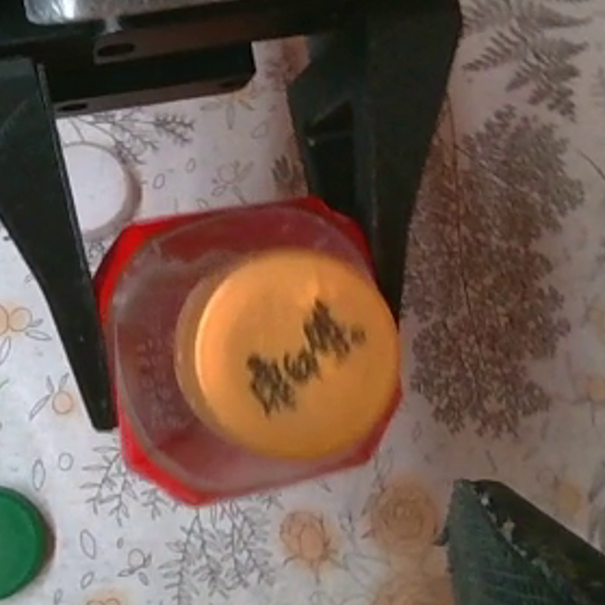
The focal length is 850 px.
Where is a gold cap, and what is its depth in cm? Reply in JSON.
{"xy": [291, 335], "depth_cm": 11.4}
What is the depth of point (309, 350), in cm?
11.4
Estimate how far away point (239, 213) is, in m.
0.167
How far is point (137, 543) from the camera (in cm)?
31.9
